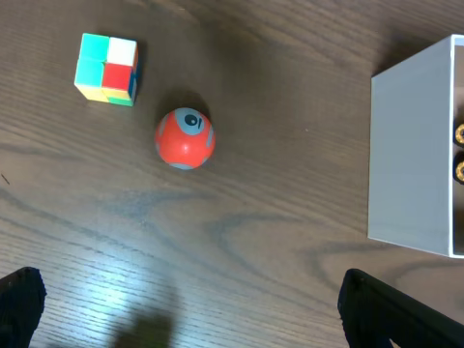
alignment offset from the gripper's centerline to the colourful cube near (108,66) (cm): left by 7 and up by 3
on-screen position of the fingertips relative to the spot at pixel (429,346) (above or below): above
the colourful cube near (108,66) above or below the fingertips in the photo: above
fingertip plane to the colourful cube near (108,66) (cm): 23
